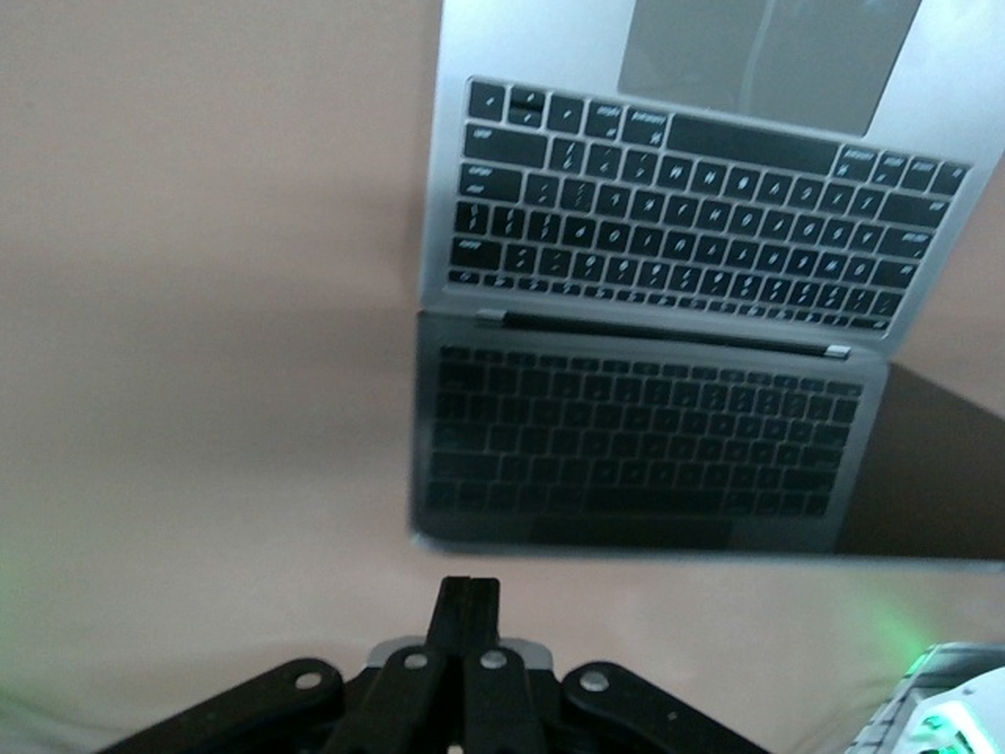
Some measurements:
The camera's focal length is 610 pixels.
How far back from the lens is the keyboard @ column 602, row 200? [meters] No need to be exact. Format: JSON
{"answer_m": 0.31}
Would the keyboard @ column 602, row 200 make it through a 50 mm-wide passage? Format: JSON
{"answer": false}
